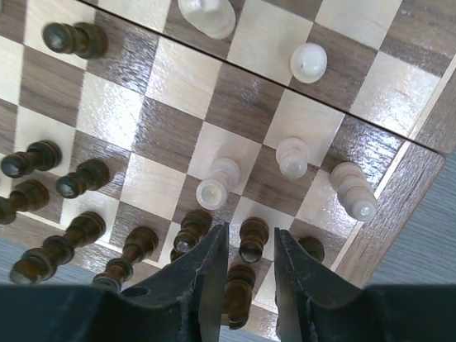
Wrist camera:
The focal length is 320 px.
> Discarding the one that sits lower in the picture, which of the dark brown rook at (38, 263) or the dark pawn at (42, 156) is kept?
the dark pawn
> From which side should air be blown at the dark brown rook to move it away from the photo's middle, right or left?
right
